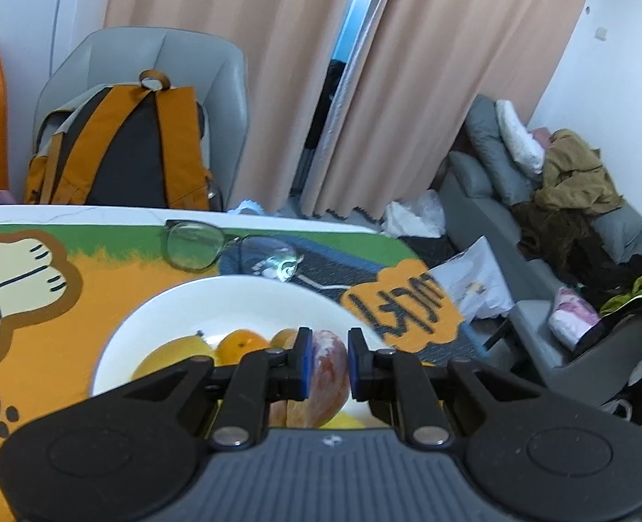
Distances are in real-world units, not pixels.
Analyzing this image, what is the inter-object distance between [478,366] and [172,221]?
300mm

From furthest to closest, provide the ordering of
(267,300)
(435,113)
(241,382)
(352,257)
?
(435,113) > (352,257) > (267,300) > (241,382)

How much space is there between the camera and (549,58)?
1556mm

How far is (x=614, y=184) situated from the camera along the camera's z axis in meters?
1.503

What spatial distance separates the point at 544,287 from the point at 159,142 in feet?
4.862

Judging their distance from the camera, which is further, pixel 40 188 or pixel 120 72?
pixel 120 72

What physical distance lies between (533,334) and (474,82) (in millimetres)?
1390

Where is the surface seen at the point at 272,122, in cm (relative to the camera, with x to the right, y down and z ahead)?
(-21.2, -59.4, 137.7)

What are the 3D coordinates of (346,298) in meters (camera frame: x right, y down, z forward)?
(0.025, 0.037, 0.335)

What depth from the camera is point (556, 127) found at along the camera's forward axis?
1806mm

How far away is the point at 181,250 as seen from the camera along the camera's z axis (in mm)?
301

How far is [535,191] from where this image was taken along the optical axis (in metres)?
1.646

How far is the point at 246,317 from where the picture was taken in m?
0.247

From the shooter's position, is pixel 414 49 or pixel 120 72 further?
pixel 414 49

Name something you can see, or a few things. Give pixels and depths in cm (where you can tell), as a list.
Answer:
- yellow fruit [176, 360]
- wrapped pink pomelo wedge [328, 373]: 13.6 cm
- white plate [160, 311]: 20.9 cm

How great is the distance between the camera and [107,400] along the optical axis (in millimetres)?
64

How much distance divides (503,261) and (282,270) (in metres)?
1.468

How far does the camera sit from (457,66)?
142.7 cm
